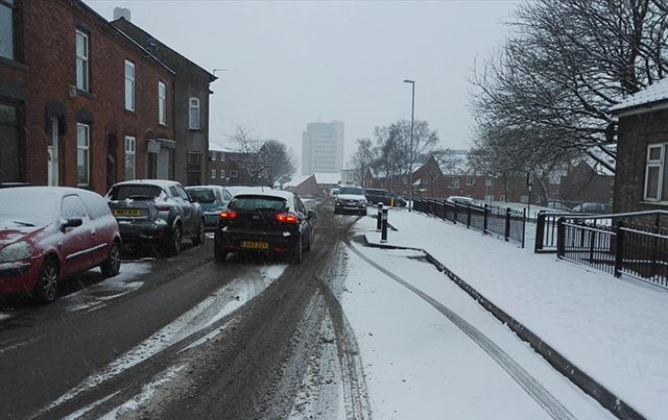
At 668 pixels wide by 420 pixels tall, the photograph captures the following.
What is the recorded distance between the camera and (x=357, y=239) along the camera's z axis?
16.6 metres

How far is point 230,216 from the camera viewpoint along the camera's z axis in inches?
418

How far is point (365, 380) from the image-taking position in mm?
4590

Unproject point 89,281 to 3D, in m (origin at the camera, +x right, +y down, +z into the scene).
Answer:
(-4.15, 1.22, 8.65)

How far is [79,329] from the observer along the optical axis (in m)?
5.90

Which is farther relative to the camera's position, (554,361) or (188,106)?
(188,106)

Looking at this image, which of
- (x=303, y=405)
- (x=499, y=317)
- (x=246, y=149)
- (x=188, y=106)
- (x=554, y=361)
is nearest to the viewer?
(x=303, y=405)

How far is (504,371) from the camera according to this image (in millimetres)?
4918

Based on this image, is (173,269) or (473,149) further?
(473,149)

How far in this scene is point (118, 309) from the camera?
6.90 meters

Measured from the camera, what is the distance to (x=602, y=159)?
23391 millimetres

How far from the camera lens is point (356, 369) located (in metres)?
4.87

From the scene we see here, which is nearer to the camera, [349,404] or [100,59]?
[349,404]

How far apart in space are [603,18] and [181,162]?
23.3 m

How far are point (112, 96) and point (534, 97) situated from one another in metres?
15.9

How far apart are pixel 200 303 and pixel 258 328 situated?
4.95 ft

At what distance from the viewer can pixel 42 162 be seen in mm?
13312

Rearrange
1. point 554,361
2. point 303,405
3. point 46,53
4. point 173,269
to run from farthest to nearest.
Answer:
point 46,53 > point 173,269 > point 554,361 > point 303,405

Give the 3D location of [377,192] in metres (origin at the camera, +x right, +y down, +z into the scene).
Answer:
(4.11, -1.68, 48.41)

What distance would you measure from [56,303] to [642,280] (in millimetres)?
9314

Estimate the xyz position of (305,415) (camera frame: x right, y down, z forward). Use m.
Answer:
(-0.22, 1.57, 3.89)

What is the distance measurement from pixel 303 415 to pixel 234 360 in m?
1.40

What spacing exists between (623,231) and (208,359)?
7.83 metres
